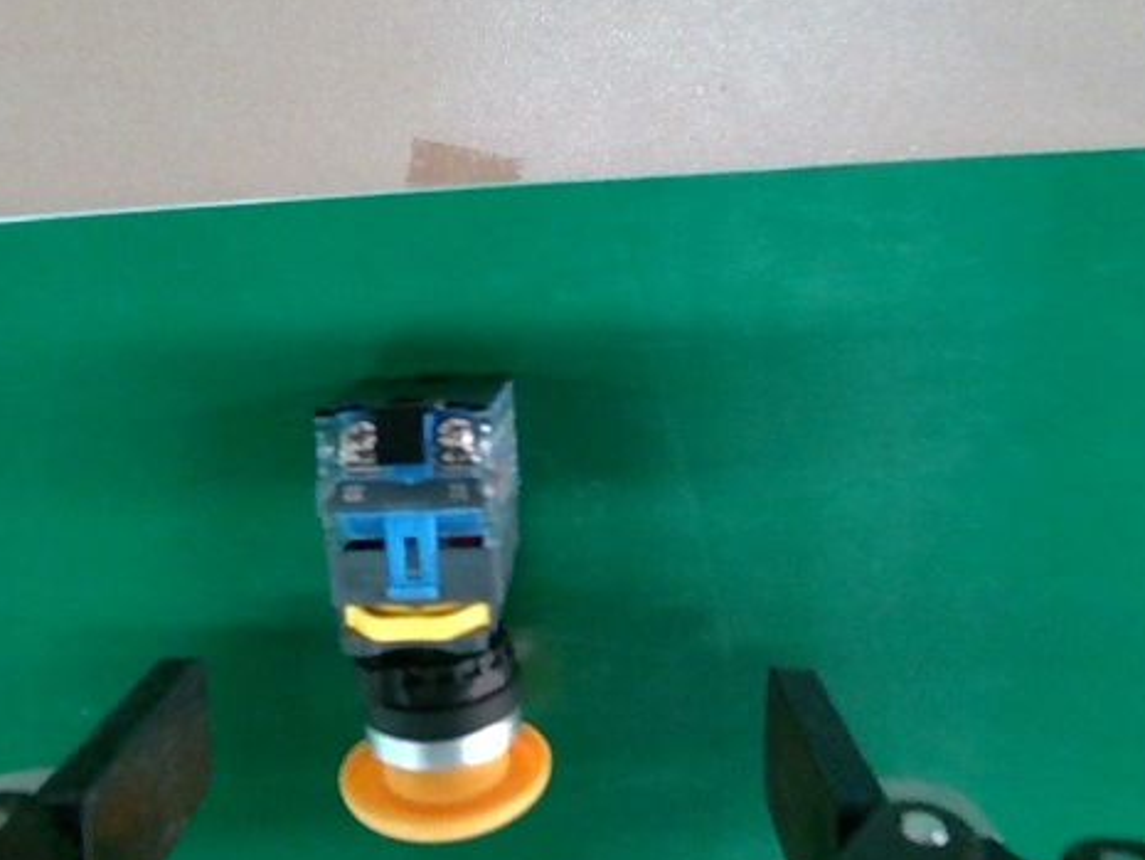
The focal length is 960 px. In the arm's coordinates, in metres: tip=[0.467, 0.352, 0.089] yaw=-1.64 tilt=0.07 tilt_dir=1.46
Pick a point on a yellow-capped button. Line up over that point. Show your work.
Yellow-capped button: pixel (424, 587)
Going straight down, the gripper lands at: (495, 691)
Gap right in the image: about -0.011 m
Gap up in the image: about 0.022 m
Image right, in the arm's axes = (cos(yaw), sin(yaw)) = (cos(-1.64), sin(-1.64)) = (-0.069, -0.998)
Image up, in the arm's axes = (-sin(yaw), cos(yaw)) = (0.998, -0.069)
Move = gap right * image right + gap up * image up = -0.011 * (-0.069, -0.998) + 0.022 * (0.998, -0.069) = (0.023, 0.009) m
Goal = tip + move = (0.467, 0.352) + (0.023, 0.009) = (0.490, 0.361) m
Distance to move = sqrt(0.023^2 + 0.009^2) = 0.025 m
Lined up before the move (within 0.02 m)? 0.025 >= 0.02, so no
